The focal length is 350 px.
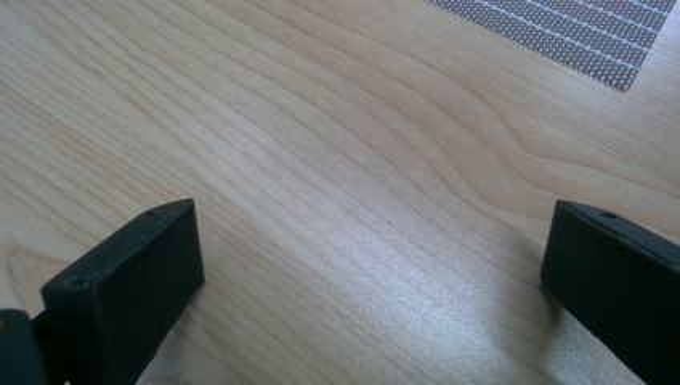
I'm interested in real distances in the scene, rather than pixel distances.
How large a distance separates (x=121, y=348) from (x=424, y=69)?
0.122 m

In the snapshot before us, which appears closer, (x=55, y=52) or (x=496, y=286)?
(x=496, y=286)

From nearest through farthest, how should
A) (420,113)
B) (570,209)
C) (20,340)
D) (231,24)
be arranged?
(20,340) < (570,209) < (420,113) < (231,24)

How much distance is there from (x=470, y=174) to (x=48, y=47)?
6.54 inches

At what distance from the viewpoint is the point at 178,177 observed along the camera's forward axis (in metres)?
0.110

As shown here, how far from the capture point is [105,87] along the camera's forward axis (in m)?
0.127

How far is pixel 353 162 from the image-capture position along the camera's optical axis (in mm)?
112

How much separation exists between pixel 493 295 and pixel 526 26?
11.1cm

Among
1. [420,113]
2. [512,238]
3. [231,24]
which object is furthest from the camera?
[231,24]

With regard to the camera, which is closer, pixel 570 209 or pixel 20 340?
pixel 20 340

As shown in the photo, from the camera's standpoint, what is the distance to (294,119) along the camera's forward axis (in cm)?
12.0

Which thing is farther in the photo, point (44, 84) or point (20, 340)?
point (44, 84)

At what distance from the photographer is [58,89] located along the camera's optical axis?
12.7cm

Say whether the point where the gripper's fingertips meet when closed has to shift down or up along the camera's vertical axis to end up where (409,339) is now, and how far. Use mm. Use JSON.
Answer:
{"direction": "down", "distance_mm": 31}

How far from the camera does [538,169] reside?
0.363 feet

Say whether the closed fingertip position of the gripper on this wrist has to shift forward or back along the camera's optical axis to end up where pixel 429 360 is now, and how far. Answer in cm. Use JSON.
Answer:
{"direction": "back", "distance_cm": 2.6}

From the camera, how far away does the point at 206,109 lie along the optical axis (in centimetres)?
12.2

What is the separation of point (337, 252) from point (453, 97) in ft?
0.230

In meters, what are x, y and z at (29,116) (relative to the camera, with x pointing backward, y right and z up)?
(-0.121, -0.108, 0.026)

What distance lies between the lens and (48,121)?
4.73 inches

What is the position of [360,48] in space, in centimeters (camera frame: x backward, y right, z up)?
(-13.5, 0.8, 5.5)

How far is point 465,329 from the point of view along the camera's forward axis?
9.0cm

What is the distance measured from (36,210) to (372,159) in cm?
10.4

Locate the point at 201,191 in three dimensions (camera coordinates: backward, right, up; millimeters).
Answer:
(-108, -43, 0)

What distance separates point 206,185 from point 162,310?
0.048 metres

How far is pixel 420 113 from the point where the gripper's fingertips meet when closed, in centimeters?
4.0

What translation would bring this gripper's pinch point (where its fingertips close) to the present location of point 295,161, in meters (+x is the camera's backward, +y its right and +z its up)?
(0.000, -0.023, 0.016)
